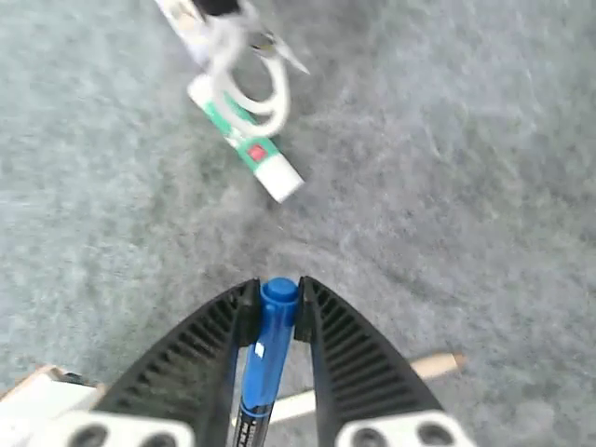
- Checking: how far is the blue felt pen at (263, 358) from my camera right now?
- About 12.9 cm.
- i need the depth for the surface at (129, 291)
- 27.8 cm or so.
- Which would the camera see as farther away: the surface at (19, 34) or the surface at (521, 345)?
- It would be the surface at (19, 34).
